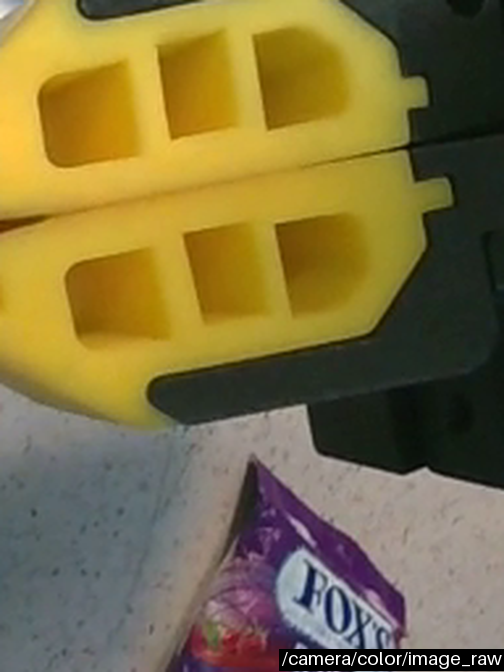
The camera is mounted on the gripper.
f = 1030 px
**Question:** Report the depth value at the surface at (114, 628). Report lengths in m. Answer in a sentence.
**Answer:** The surface at (114, 628) is at a depth of 0.416 m.

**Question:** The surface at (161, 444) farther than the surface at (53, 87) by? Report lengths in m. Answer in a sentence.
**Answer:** The depth of the surface at (161, 444) minus the depth of the surface at (53, 87) comes out to 0.314 m.

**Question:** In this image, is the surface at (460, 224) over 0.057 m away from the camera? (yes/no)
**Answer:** yes

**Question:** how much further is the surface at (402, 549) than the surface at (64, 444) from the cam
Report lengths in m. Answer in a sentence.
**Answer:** Taking the surface at (64, 444) as the reference, the surface at (402, 549) is farther away by 0.150 m.

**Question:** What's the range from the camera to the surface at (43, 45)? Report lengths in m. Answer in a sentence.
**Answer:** The camera is separated from the surface at (43, 45) by 0.106 m.

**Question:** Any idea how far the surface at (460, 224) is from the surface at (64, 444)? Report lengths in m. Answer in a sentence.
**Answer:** The surface at (64, 444) lies at a distance from the surface at (460, 224) of about 0.296 m.

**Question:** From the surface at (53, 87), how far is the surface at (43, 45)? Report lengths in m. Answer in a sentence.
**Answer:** The 3D distance between the surface at (53, 87) and the surface at (43, 45) comes to 0.008 m.

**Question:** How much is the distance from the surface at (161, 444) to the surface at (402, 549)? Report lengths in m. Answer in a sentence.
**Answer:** Taking depth into account, the surface at (161, 444) and the surface at (402, 549) are 0.174 m apart.

